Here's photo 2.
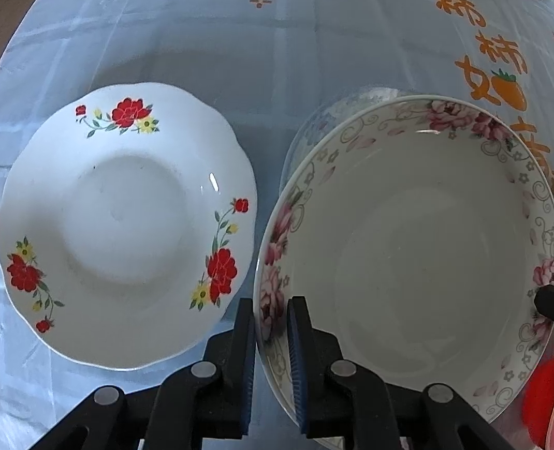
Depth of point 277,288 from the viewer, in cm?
About 12.3 centimeters from the camera.
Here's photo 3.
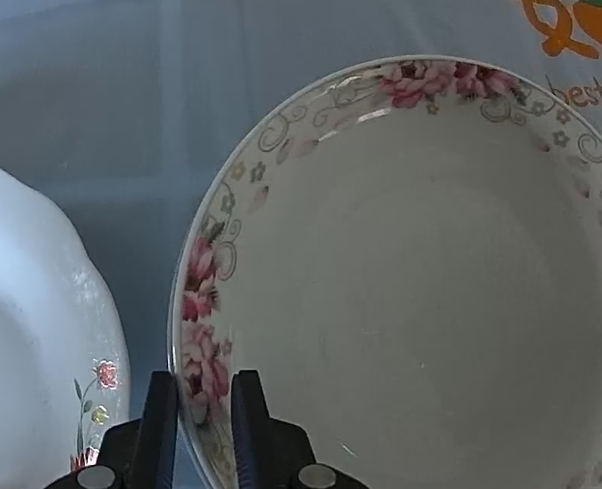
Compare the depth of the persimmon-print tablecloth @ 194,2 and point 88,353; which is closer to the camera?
Looks like point 88,353.
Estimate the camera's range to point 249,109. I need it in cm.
It's roughly 18.3 centimeters from the lens.
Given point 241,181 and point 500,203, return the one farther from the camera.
point 500,203
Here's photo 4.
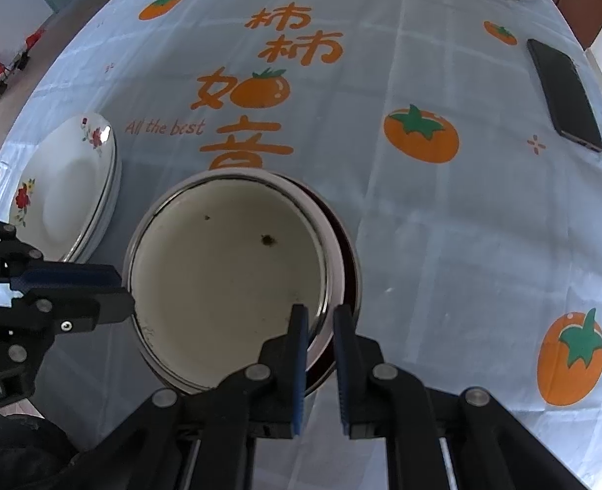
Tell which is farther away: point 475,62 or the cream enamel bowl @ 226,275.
Point 475,62 lies farther out.
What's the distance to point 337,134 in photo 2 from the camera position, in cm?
Its depth is about 11.7 centimeters.
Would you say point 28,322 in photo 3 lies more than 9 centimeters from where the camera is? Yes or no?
yes
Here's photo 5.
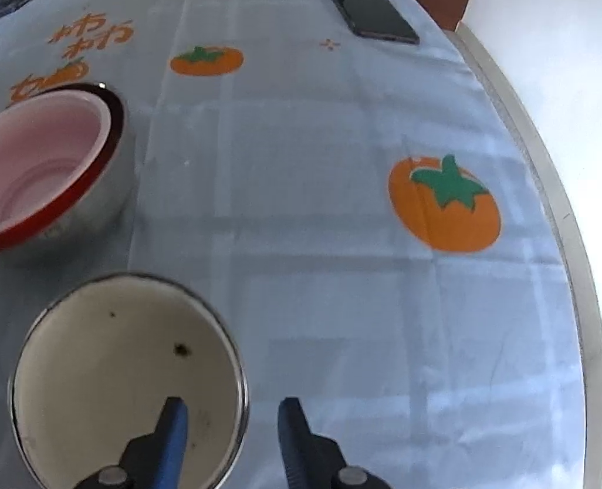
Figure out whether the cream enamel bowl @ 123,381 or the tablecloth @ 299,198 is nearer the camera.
The cream enamel bowl is closer.
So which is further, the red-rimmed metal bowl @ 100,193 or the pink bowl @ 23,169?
The pink bowl, by depth.
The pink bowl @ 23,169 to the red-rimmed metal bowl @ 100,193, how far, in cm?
That's roughly 10.3 centimeters.
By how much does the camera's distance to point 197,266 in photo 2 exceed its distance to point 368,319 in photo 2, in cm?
The gap is 3.1 centimeters.
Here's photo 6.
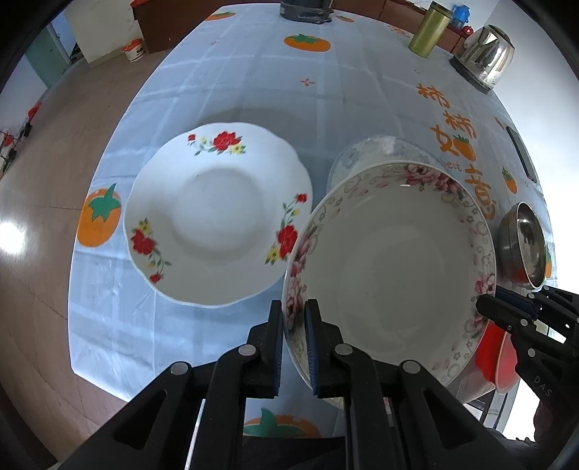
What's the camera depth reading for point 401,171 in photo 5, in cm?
It's 23.9 centimeters away.
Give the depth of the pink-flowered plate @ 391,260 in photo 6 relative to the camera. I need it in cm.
Maybe 14.7 centimeters.
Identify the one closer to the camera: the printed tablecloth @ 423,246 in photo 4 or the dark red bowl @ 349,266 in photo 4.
Should be the dark red bowl.
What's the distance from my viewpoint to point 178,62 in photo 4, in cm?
Roughly 28.1 centimeters.
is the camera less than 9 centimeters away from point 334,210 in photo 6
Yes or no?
no
